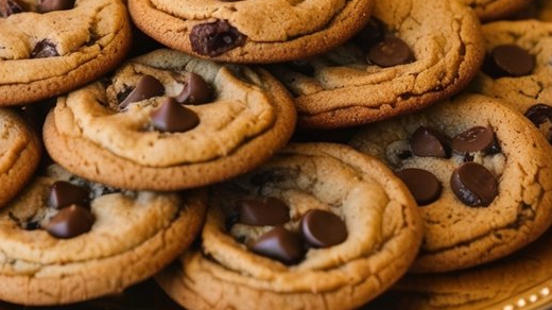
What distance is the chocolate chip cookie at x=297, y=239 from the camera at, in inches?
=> 23.4 inches
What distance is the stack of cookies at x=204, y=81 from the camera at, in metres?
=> 0.627 metres
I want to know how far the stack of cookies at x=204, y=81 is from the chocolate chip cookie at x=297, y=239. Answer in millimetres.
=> 62 millimetres
